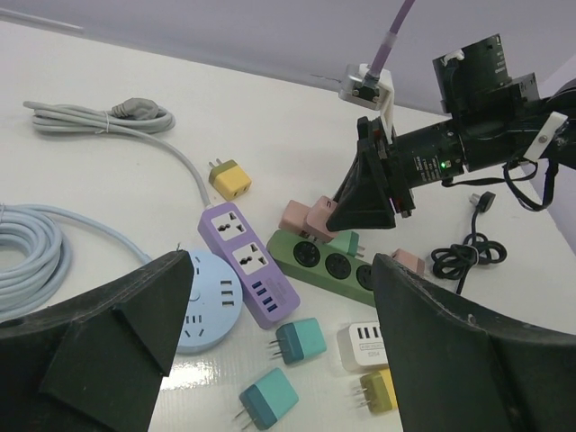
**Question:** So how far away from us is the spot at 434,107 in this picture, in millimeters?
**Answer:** 859 millimeters.

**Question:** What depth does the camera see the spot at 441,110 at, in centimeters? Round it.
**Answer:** 87 centimeters.

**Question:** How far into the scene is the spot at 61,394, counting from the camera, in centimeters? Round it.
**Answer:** 7 centimeters.

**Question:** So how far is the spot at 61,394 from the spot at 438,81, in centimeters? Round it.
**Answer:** 36 centimeters.

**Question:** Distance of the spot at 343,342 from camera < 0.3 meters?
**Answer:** No.

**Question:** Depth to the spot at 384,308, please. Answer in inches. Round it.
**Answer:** 5 inches.

